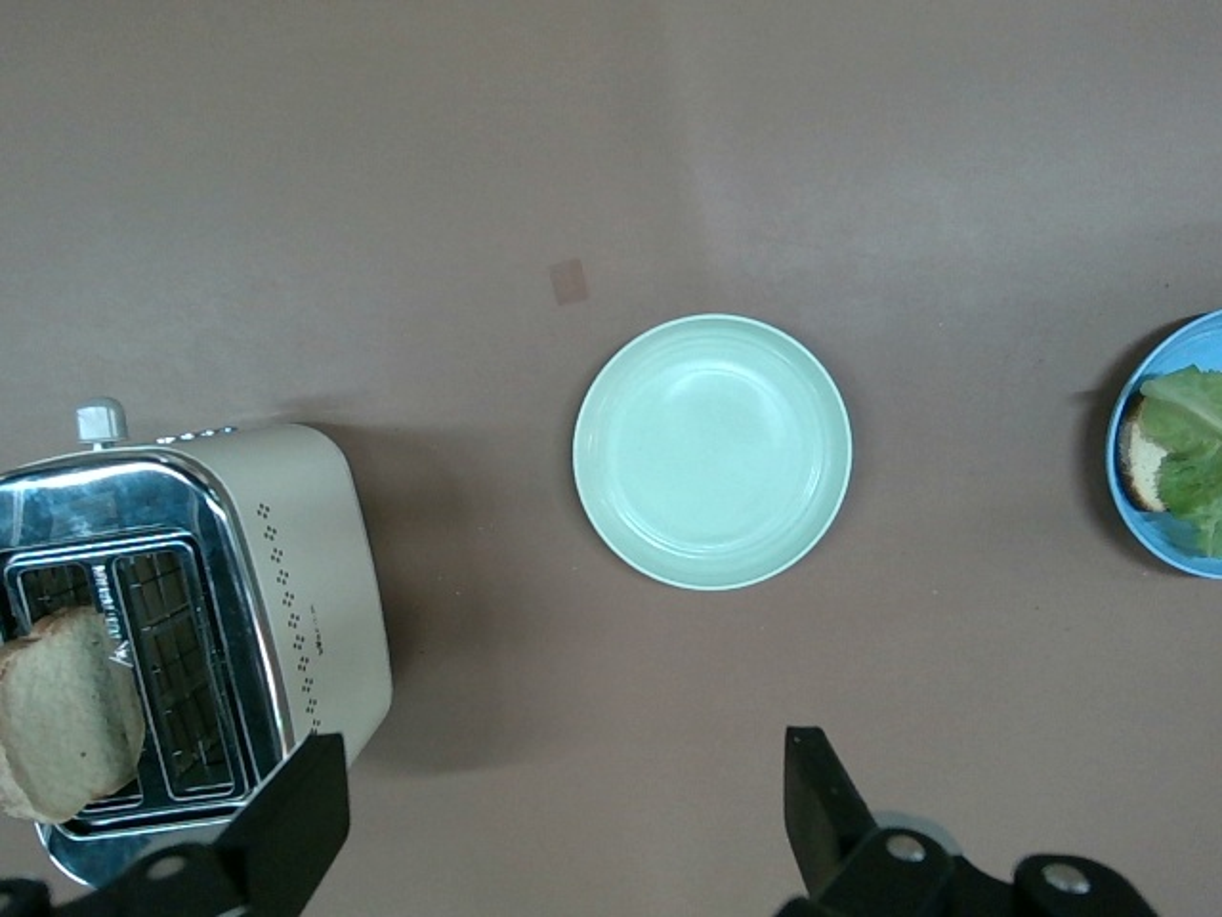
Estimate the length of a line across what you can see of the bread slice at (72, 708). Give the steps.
Real size ≈ 10.7 cm
Edges: (72, 608), (72, 816)
Size in the image = 816 - 608 = 208 px
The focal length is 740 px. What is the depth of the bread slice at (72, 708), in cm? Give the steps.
Distance from the camera = focal length × real size / size in the image = 740 × 10.7 / 208 = 38.1 cm
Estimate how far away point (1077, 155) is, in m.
0.519
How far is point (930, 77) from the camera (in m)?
0.514
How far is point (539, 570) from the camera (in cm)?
56.9
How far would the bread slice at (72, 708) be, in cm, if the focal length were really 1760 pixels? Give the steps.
Distance from the camera = focal length × real size / size in the image = 1760 × 10.7 / 208 = 90.5 cm
